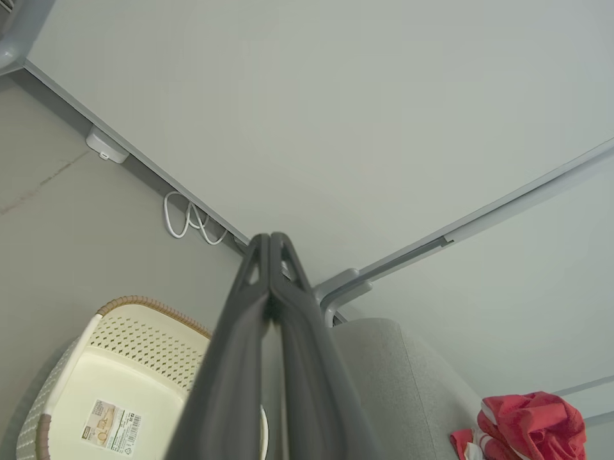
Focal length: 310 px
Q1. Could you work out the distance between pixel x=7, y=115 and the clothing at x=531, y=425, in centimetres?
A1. Best guess: 106.8 centimetres.

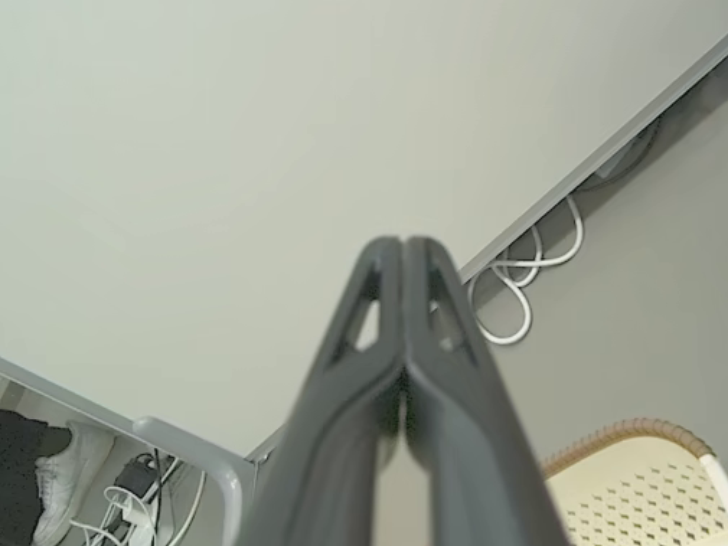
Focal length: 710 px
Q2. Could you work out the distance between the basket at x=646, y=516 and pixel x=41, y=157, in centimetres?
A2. Best guess: 68.4 centimetres.

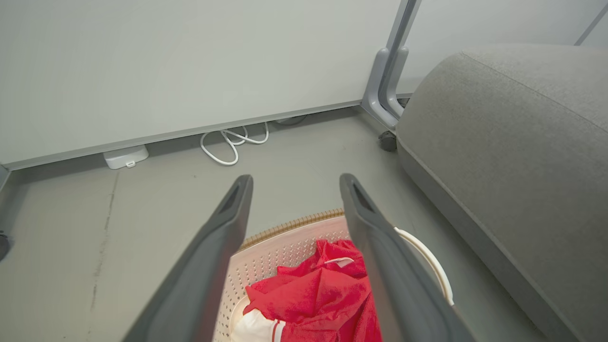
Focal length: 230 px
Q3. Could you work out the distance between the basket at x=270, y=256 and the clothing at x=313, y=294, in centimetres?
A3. Best guess: 9.1 centimetres.

